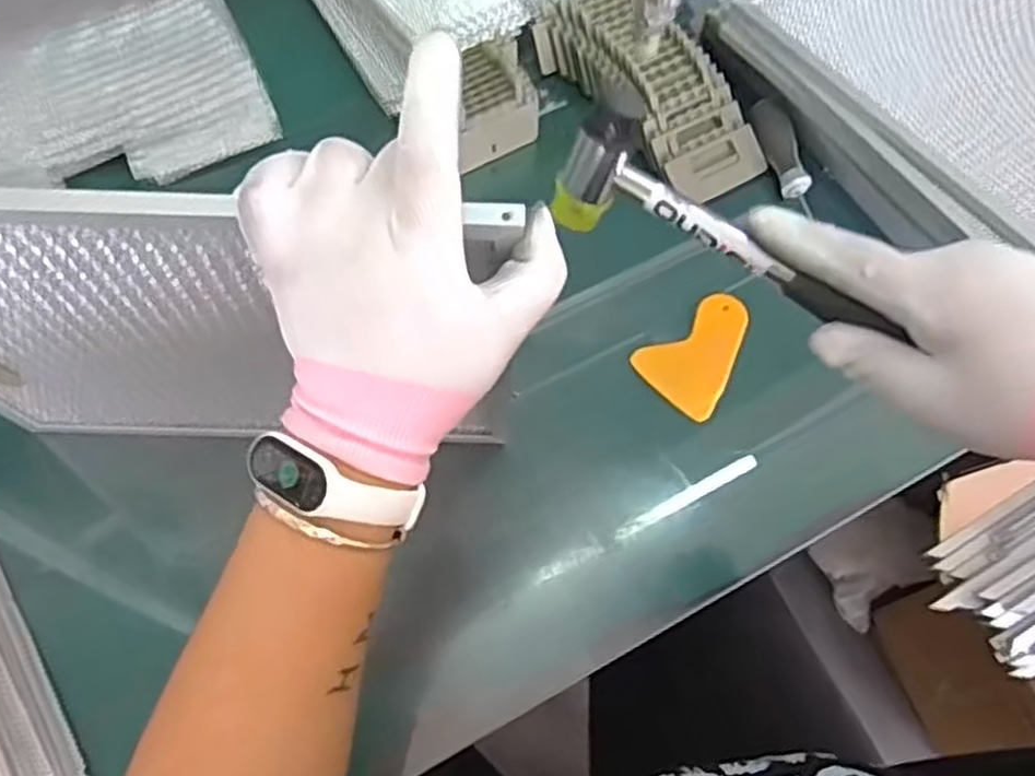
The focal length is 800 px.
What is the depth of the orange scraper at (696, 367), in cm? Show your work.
Edge pixels: (743, 302), (659, 397)
True size ~ 9.5 cm
Size in pixels = sqrt((743 - 659)**2 + (397 - 302)**2) = 127 px
Depth = focal length * true size / size in pixels = 800 * 9.5 / 127 = 59.8 cm
